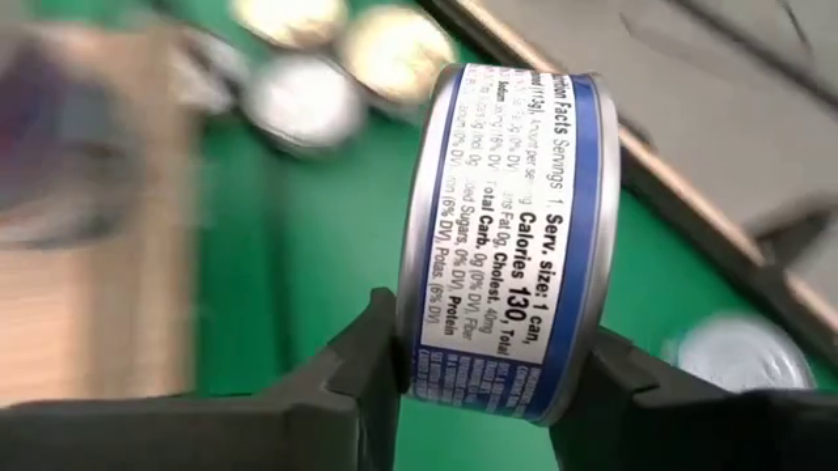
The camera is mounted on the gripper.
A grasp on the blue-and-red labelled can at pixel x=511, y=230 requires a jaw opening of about 3.4 centimetres.
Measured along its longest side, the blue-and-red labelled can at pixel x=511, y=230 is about 6.8 centimetres.
